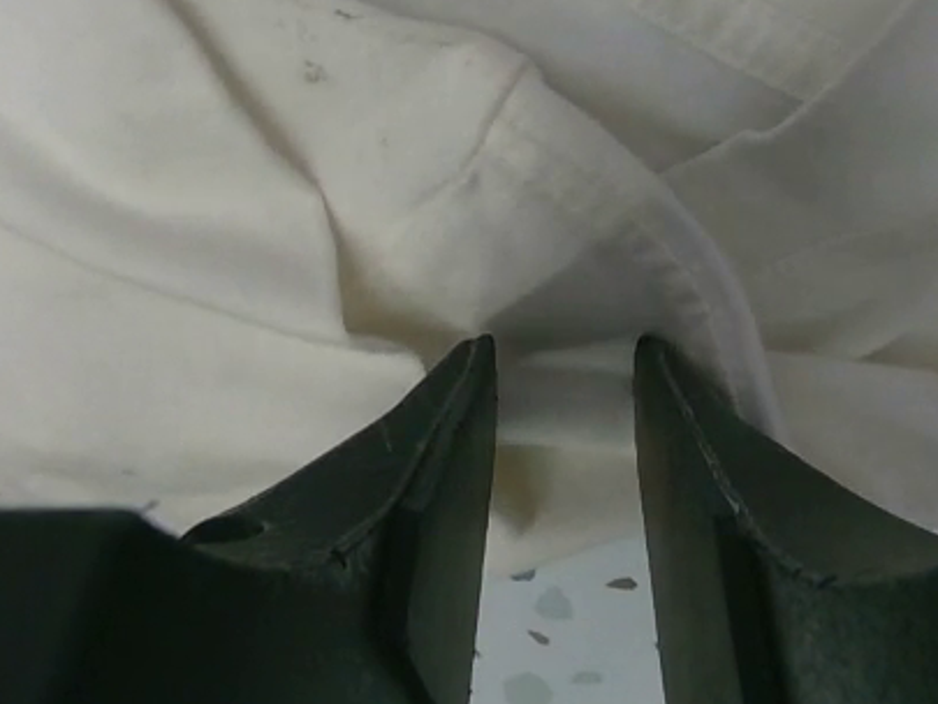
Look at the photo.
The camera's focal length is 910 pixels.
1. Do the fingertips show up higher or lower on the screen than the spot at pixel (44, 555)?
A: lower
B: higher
B
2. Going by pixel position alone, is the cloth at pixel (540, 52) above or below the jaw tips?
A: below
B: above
B
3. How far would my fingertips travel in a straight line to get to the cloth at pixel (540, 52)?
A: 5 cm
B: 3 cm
A
